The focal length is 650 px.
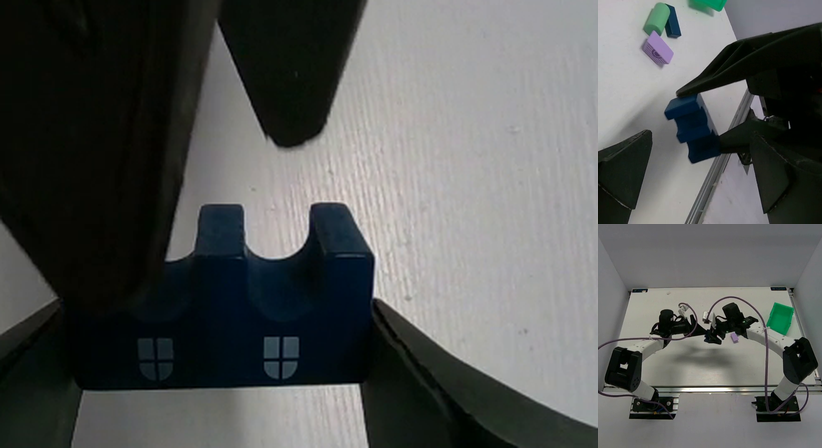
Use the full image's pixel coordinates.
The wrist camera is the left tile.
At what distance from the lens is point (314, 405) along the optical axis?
28.0cm

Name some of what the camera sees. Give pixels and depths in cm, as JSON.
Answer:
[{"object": "dark blue notched block", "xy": [226, 314], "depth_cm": 12.5}]

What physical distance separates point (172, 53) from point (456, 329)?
0.809 ft

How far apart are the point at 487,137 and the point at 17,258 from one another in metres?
0.214

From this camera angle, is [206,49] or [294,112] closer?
[206,49]

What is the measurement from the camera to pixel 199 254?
0.396 feet

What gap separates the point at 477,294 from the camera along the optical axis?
292 mm

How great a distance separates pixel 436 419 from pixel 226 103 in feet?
0.724

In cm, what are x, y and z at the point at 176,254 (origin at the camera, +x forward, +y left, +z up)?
(27.9, 5.3, -1.3)

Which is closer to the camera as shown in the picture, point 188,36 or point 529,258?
point 188,36

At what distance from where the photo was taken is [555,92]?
30.4cm

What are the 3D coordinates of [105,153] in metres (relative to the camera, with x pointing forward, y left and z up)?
(0.070, 0.021, 0.008)

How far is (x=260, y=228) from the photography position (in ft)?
0.931

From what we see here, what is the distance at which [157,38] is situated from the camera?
0.063 meters

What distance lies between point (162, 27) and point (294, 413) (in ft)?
0.782

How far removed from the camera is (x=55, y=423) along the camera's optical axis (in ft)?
0.387

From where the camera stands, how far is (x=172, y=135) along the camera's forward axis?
7.2cm

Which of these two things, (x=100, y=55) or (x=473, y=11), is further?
(x=473, y=11)
